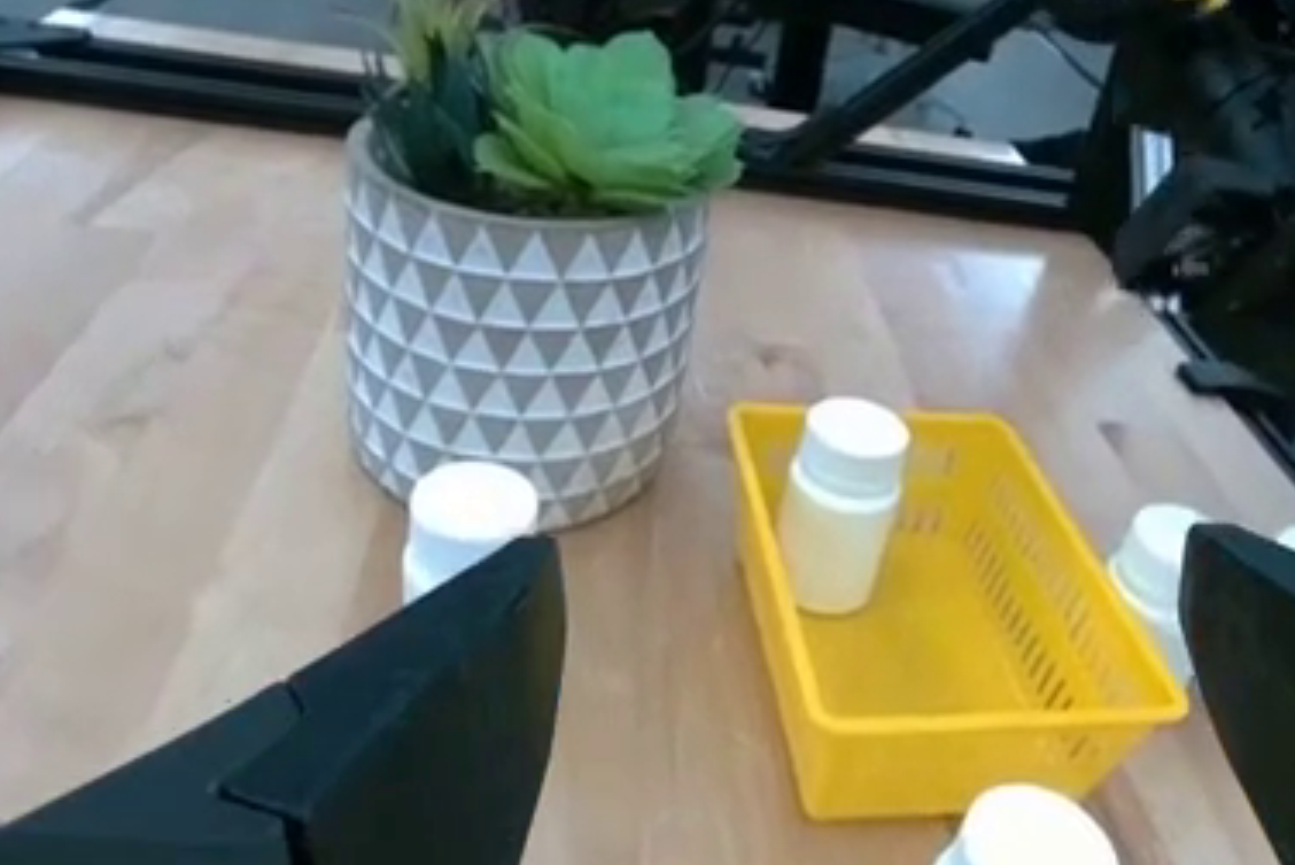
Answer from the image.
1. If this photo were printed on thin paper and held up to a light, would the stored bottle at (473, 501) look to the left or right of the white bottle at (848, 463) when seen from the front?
left
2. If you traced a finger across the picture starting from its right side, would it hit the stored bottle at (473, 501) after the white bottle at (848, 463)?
yes
